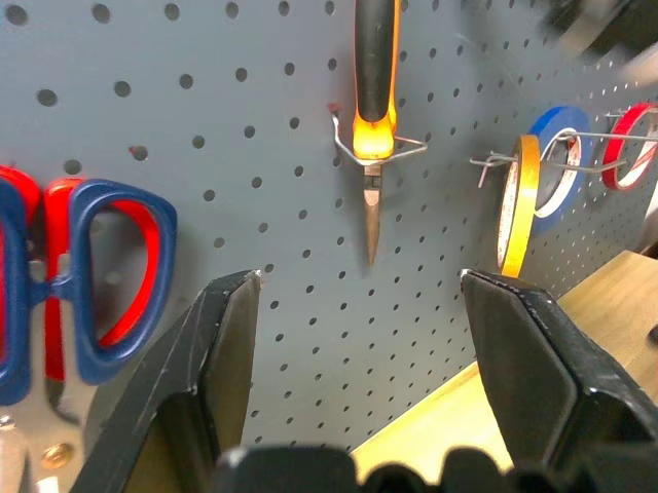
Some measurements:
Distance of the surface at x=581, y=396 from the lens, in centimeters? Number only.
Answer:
6.3
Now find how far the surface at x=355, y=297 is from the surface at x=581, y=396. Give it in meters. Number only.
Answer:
0.212
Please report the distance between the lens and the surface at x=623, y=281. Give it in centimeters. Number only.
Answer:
52.0
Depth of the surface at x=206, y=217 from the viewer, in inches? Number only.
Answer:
7.5
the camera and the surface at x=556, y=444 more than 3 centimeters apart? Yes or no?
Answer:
Yes
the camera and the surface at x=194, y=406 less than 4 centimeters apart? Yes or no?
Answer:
No
